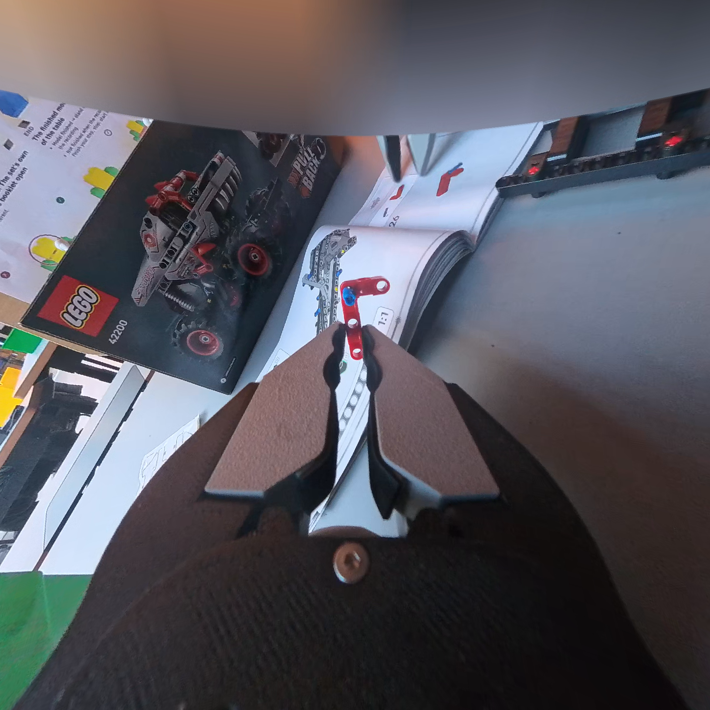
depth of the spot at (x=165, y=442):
0.315 meters
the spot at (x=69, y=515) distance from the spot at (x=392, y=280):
0.545 meters
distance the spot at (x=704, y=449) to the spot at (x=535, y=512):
0.079 meters
